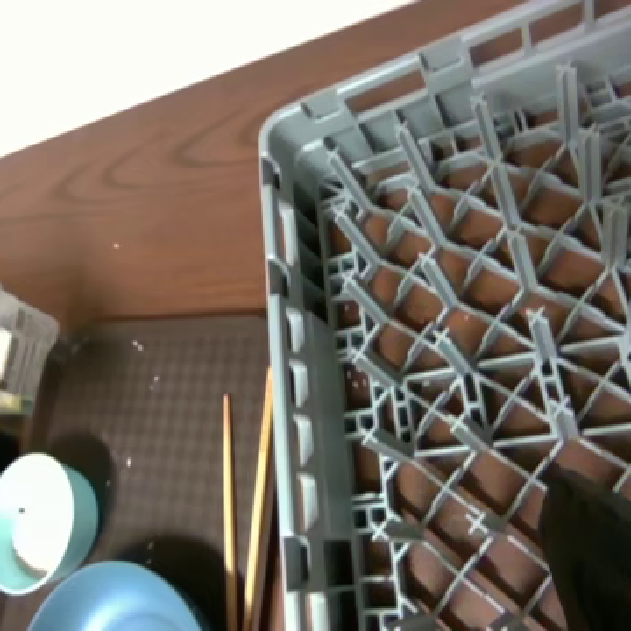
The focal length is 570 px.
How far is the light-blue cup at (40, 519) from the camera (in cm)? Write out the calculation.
True size ~ 12.7 cm
Edge pixels: (5, 590), (67, 467)
Size in the image = sqrt((67 - 5)**2 + (590 - 467)**2) = 138 px
Depth = focal length * true size / size in the image = 570 * 12.7 / 138 = 52.5 cm
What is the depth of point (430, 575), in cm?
37.3
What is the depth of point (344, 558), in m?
0.380
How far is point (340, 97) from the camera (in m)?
0.442
